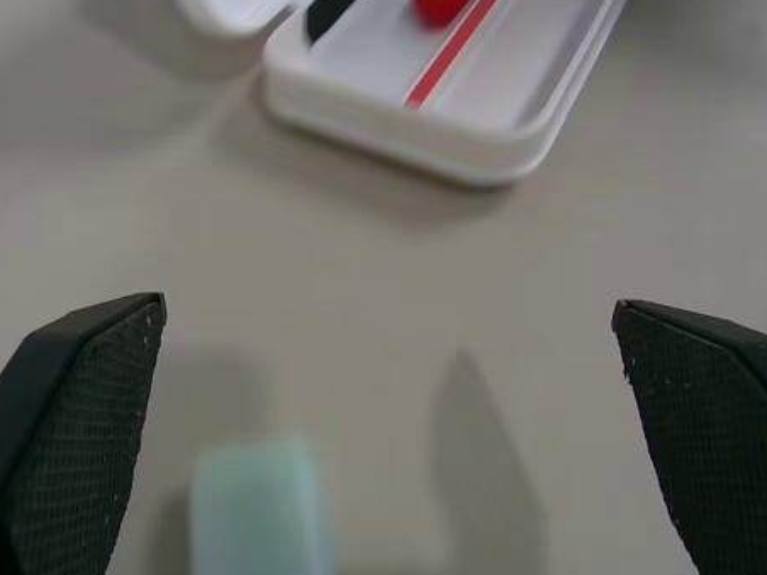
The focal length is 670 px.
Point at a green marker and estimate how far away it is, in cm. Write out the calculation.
Position in the image: (263, 565)
Endpoints: (189, 563), (333, 559)
Size in the image = √((333 − 189)² + (563 − 559)²) = 144 px
Real size ≈ 2.5 cm
Depth = focal length × real size ÷ size in the image = 670 × 2.5 ÷ 144 = 11.6 cm
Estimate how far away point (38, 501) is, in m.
0.062
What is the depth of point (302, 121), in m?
0.204
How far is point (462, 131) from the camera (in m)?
0.176
